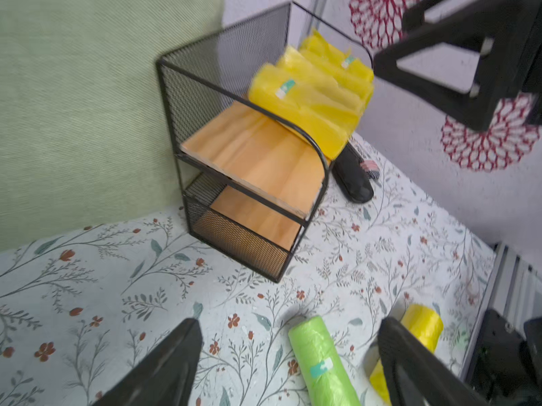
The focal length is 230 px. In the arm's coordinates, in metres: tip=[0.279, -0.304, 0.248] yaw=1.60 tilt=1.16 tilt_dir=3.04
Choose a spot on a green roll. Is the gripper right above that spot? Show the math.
Green roll: pixel (330, 386)
Going straight down, the gripper lands at: (238, 373)
Gap right in the image ≈ 0.101 m
Gap up in the image ≈ -0.013 m
Image right, in the arm's axes = (cos(yaw), sin(yaw)) = (cos(1.60), sin(1.60)) = (-0.029, 1.000)
Image up, in the arm's axes = (-sin(yaw), cos(yaw)) = (-1.000, -0.029)
Move = gap right × image right + gap up × image up = 0.101 × (-0.029, 1.000) + (-0.013) × (-1.000, -0.029) = (0.010, 0.101) m
Goal = tip + move = (0.279, -0.304) + (0.010, 0.101) = (0.289, -0.203) m
Distance to move = √(0.010² + 0.101²) = 0.101 m
Lined up (within 0.02 m)? 0.101 ≥ 0.02, so no
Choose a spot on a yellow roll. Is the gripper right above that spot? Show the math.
Yellow roll: pixel (422, 322)
Going straight down, the gripper lands at: (238, 373)
Gap right in the image ≈ 0.257 m
Gap up in the image ≈ 0.060 m
Image right, in the arm's axes = (cos(yaw), sin(yaw)) = (cos(1.60), sin(1.60)) = (-0.029, 1.000)
Image up, in the arm's axes = (-sin(yaw), cos(yaw)) = (-1.000, -0.029)
Move = gap right × image right + gap up × image up = 0.257 × (-0.029, 1.000) + 0.060 × (-1.000, -0.029) = (-0.067, 0.255) m
Goal = tip + move = (0.279, -0.304) + (-0.067, 0.255) = (0.212, -0.049) m
Distance to move = √((-0.067)² + 0.255²) = 0.264 m
Lined up (within 0.02 m)? 0.264 ≥ 0.02, so no
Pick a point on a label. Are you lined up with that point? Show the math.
Label: pixel (325, 365)
Going straight down, the gripper lands at: (238, 373)
Gap right in the image ≈ 0.096 m
Gap up in the image ≈ 0.005 m
Image right, in the arm's axes = (cos(yaw), sin(yaw)) = (cos(1.60), sin(1.60)) = (-0.029, 1.000)
Image up, in the arm's axes = (-sin(yaw), cos(yaw)) = (-1.000, -0.029)
Move = gap right × image right + gap up × image up = 0.096 × (-0.029, 1.000) + 0.005 × (-1.000, -0.029) = (-0.008, 0.096) m
Goal = tip + move = (0.279, -0.304) + (-0.008, 0.096) = (0.271, -0.208) m
Distance to move = √((-0.008)² + 0.096²) = 0.096 m
Lined up (within 0.02 m)? 0.096 ≥ 0.02, so no
